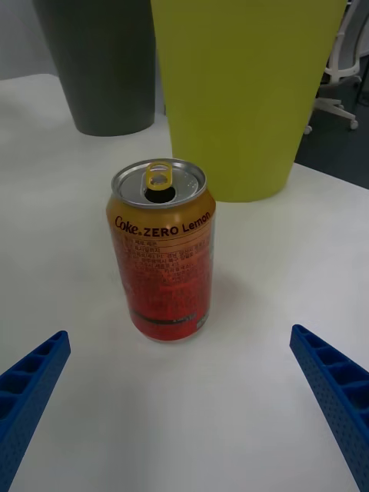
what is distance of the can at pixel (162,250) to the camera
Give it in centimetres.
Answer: around 16.9 cm
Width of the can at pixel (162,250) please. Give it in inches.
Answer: around 2.4 in
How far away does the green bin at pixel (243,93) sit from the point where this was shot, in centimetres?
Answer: around 29.3 cm
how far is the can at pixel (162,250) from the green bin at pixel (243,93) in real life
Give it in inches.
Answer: around 8.2 in
